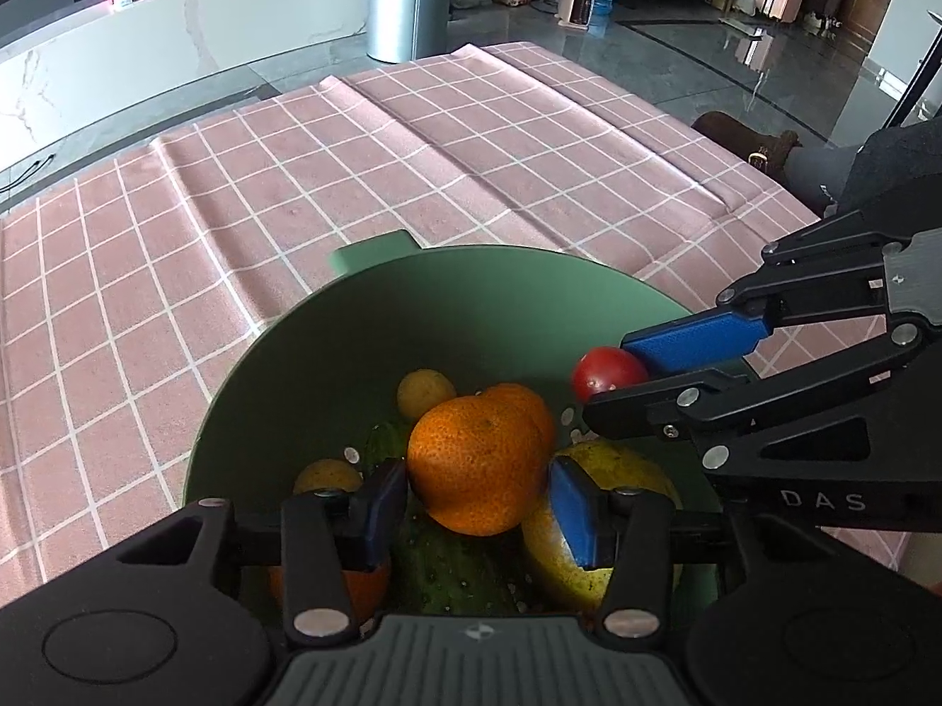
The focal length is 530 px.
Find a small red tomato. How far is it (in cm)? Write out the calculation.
Location: (607, 371)
Endpoints: (571, 381), (638, 358)
Span in the image = √((638 - 571)² + (381 - 358)²) = 71 px
True span ≈ 2.5 cm
Depth = focal length × true span / span in the image = 530 × 2.5 / 71 = 18.7 cm
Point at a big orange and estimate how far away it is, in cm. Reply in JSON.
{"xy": [476, 466], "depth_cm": 13.7}
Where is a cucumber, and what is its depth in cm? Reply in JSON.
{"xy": [455, 565], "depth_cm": 15.5}
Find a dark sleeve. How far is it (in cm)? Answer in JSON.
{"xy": [901, 155], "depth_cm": 36.7}
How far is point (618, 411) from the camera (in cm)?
16.4
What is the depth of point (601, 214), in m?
0.350
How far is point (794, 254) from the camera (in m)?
0.154
